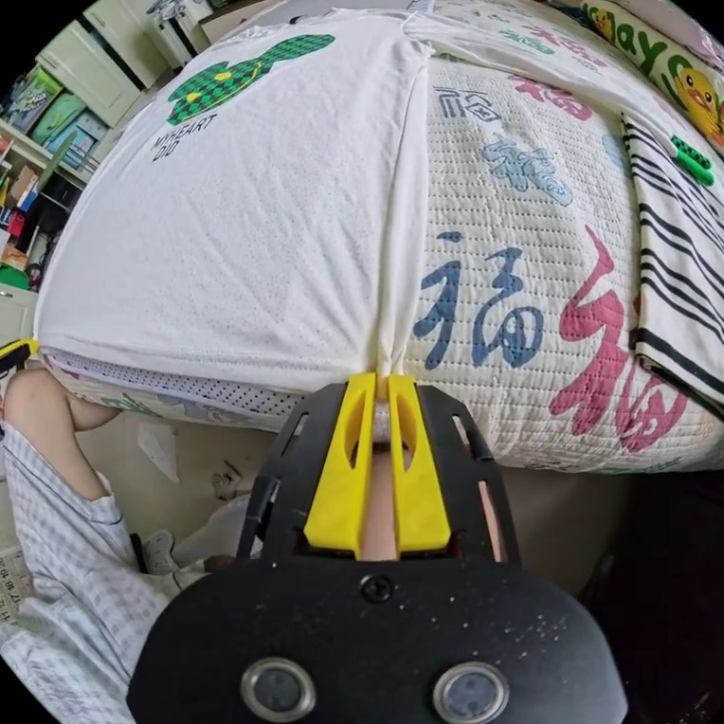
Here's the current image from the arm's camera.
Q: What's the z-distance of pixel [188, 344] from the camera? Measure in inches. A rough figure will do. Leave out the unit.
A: 8
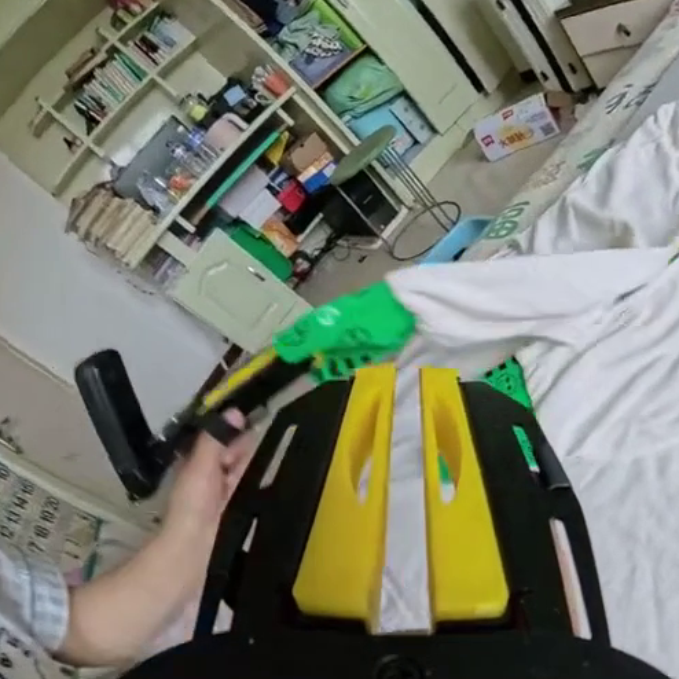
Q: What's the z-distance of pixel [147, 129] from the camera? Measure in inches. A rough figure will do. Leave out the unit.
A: 86
